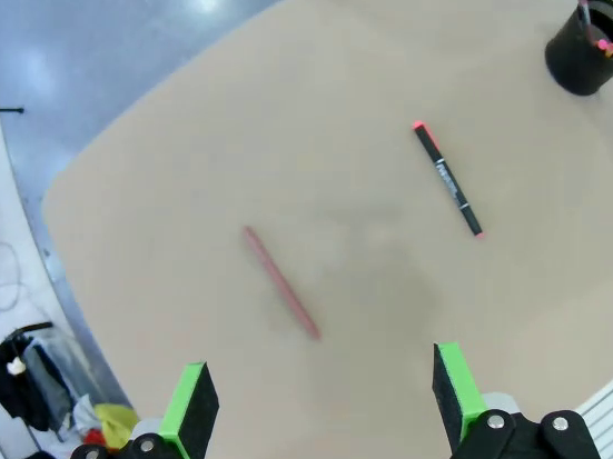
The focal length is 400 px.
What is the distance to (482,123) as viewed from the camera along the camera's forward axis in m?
0.401

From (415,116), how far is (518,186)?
0.135 metres

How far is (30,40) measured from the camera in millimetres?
1698

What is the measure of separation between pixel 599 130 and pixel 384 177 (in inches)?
10.58

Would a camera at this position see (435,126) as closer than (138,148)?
Yes

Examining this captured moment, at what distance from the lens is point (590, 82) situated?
1.134 ft

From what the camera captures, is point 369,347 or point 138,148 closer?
point 369,347

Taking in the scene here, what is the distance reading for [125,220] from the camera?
0.466 metres

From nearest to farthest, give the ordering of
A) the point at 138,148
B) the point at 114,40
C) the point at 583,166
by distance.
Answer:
the point at 583,166
the point at 138,148
the point at 114,40

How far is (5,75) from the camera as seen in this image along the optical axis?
1.720 meters

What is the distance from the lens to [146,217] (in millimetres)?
461

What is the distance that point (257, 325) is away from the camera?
43.1cm

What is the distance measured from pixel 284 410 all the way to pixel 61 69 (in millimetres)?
1967

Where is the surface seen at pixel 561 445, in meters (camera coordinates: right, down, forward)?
(0.063, 0.053, 0.076)

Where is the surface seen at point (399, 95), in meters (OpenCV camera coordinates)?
(0.101, -0.148, 0.417)

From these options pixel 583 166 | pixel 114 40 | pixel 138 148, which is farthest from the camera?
pixel 114 40

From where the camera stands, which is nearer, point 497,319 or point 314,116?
point 497,319

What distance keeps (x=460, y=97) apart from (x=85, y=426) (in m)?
1.690

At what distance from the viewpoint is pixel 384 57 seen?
0.422m

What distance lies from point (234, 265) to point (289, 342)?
0.105 metres

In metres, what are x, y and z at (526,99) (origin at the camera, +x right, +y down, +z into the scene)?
(0.246, -0.150, 0.392)

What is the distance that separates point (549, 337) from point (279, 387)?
0.305 meters

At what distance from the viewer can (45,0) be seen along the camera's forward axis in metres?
1.704
